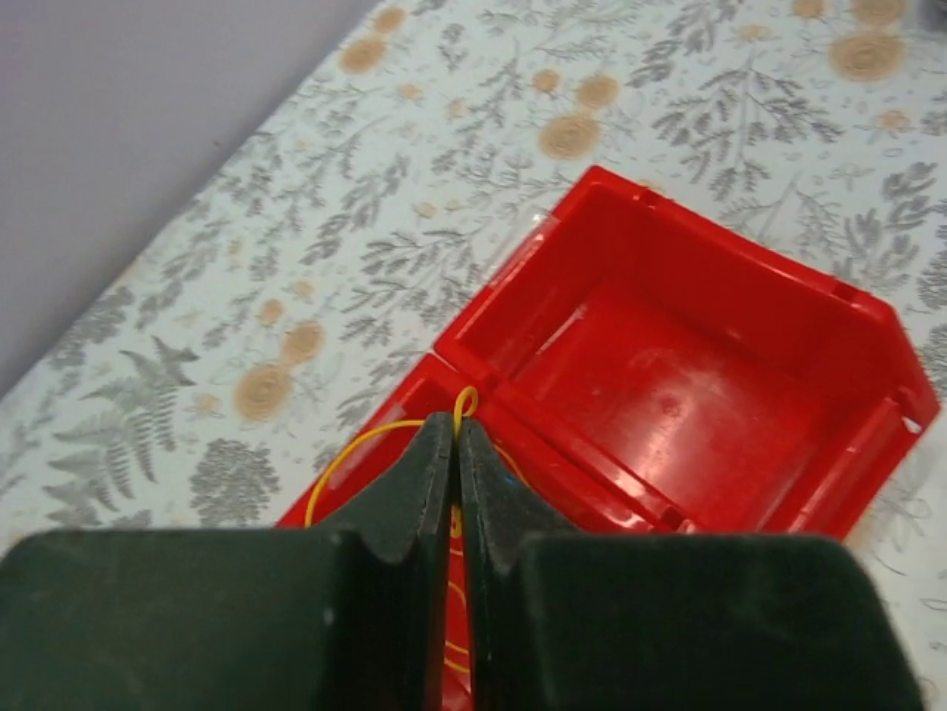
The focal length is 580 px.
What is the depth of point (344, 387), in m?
0.358
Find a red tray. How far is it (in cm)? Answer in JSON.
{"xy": [675, 378], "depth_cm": 30.4}
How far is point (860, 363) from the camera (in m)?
0.237
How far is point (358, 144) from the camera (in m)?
0.434
